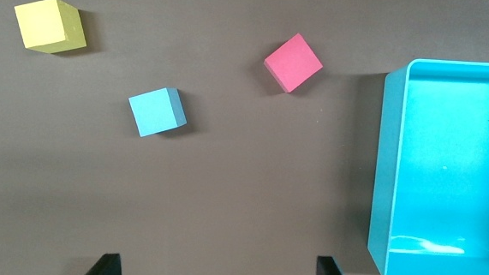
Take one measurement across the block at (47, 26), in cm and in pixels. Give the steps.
Actual span ~ 8.4 cm
Edges: (21, 32), (79, 20)
Span in pixels = sqrt((79 - 21)**2 + (32 - 20)**2) = 59 px
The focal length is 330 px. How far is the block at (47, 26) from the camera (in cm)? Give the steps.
Distance from the camera = focal length * actual span / span in pixels = 330 * 8.4 / 59 = 47.0 cm
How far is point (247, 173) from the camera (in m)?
0.56
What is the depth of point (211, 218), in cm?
57.0
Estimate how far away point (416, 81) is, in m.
0.52
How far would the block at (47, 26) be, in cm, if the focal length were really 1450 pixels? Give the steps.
Distance from the camera = focal length * actual span / span in pixels = 1450 * 8.4 / 59 = 206.4 cm
